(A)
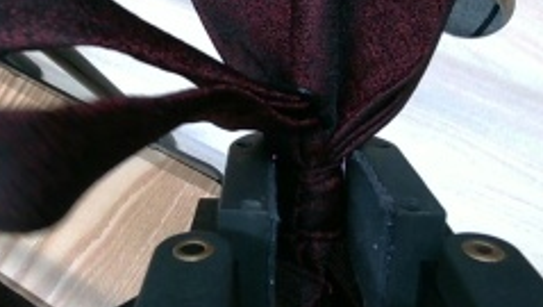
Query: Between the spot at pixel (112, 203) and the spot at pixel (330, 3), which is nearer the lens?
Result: the spot at pixel (330, 3)
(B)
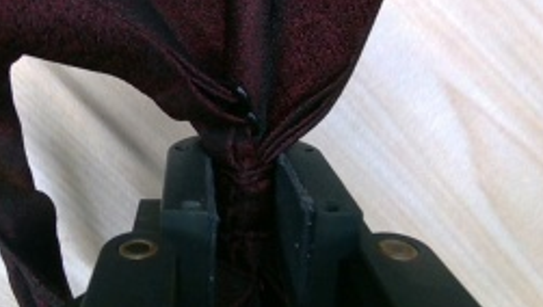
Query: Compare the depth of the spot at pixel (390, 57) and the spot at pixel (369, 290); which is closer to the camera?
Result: the spot at pixel (369, 290)
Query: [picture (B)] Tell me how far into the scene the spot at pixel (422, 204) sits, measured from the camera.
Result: around 17.6 cm
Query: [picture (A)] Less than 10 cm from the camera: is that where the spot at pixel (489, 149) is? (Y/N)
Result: N
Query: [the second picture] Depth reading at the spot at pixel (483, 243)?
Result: around 18.2 cm
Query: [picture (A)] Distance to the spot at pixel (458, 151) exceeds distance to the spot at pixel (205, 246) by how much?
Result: around 17.0 cm
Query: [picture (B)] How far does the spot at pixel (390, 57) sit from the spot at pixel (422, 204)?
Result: around 5.3 cm
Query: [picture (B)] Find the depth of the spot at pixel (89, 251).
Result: around 15.0 cm
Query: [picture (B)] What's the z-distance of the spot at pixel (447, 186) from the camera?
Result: around 17.8 cm
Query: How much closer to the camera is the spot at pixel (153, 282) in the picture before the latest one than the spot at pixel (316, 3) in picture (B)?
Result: 2.3 cm
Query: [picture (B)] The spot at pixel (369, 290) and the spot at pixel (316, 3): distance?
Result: around 5.1 cm
